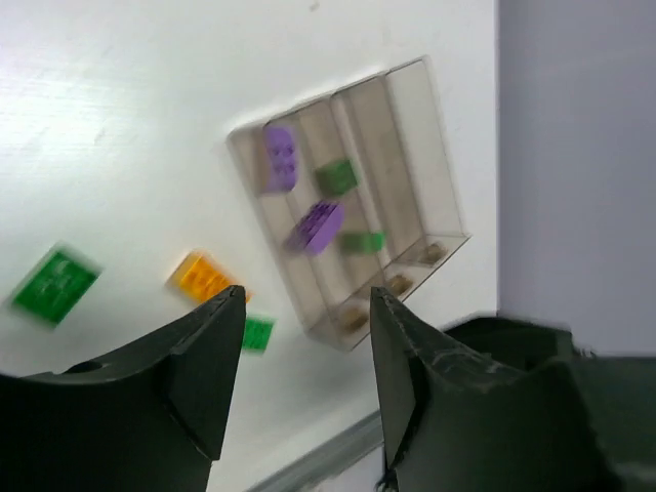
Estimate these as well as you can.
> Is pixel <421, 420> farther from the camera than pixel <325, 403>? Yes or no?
no
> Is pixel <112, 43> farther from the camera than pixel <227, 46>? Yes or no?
no
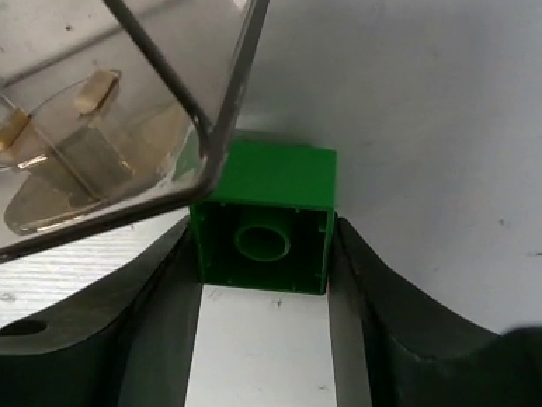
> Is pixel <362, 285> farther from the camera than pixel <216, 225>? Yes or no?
no
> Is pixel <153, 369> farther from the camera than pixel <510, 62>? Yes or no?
no
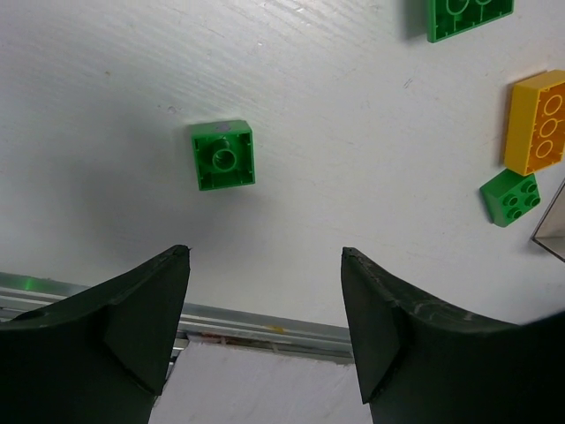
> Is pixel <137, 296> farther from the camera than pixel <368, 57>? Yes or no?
no
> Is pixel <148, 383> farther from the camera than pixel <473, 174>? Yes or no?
no
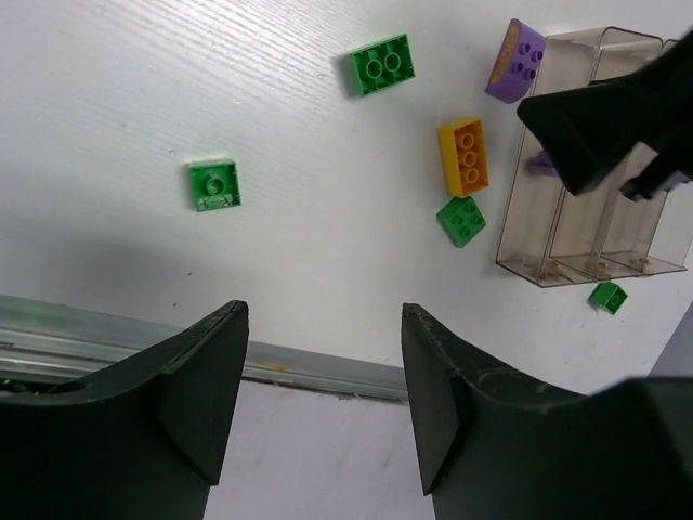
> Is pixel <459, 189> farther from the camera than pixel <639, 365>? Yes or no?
no
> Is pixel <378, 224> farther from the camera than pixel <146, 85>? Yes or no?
yes
